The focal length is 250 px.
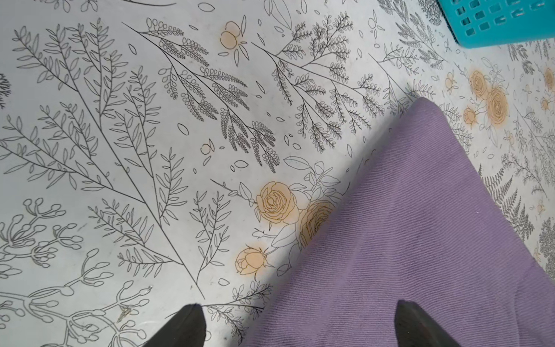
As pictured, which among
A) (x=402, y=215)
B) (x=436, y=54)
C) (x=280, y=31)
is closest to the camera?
(x=280, y=31)

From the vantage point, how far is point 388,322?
0.190 m

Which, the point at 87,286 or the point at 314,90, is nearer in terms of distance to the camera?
the point at 87,286

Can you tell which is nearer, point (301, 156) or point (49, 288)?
point (49, 288)

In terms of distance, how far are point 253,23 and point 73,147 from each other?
125 mm

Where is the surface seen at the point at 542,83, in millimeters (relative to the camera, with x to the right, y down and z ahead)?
(361, -115, 318)

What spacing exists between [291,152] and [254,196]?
0.039 m

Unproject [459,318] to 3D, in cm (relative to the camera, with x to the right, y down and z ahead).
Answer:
(16.2, 12.0, 21.6)

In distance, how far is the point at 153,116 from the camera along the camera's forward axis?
0.148m

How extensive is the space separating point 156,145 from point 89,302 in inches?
3.26

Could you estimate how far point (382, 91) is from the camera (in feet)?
0.693

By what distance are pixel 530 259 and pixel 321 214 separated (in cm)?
26.9

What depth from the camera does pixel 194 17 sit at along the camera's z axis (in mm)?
155

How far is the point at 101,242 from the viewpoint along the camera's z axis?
5.49 inches

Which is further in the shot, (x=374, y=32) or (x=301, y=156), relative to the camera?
(x=374, y=32)

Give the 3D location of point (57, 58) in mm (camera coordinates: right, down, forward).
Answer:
(-109, -54, 132)

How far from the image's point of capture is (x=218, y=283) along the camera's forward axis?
0.530ft

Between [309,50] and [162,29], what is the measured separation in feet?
0.318

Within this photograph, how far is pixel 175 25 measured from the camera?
0.498 feet

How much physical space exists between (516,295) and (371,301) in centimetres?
19.5

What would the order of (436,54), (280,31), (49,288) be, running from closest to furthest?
(49,288) → (280,31) → (436,54)

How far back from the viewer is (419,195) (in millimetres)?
205

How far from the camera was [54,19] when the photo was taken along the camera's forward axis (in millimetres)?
131
